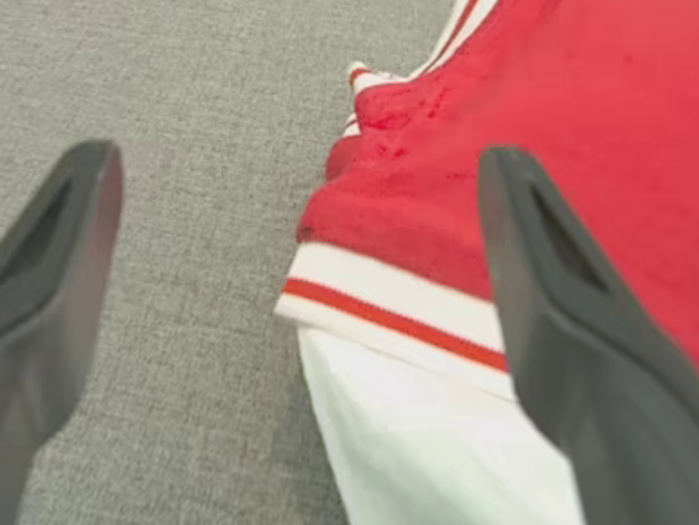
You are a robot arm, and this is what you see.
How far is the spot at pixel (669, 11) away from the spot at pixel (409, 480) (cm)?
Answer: Around 13.8 cm
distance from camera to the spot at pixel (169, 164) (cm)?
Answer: Around 25.7 cm
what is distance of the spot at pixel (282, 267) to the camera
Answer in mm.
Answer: Around 236 mm
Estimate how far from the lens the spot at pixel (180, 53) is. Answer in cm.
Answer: Around 29.7 cm
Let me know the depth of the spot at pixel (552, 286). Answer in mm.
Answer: Around 86 mm
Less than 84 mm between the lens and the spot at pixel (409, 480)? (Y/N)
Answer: N
